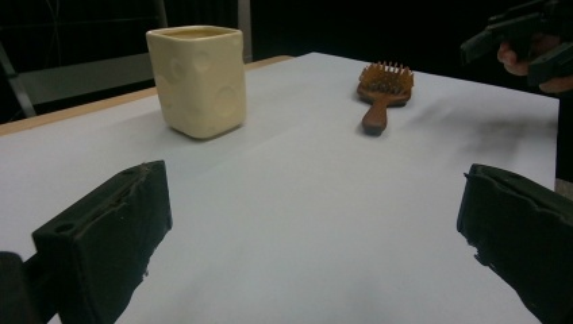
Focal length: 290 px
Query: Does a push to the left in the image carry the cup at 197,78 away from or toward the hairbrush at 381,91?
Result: away from
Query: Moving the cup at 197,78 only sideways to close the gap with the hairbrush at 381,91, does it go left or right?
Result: right
